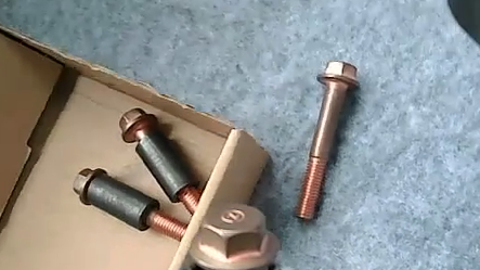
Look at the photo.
The picture puts the short dark metal cylindrical sleeve at (161, 157) at a depth of 0.24 meters.
In camera coordinates, the copper bolt at (339, 76) has a depth of 0.22 meters.
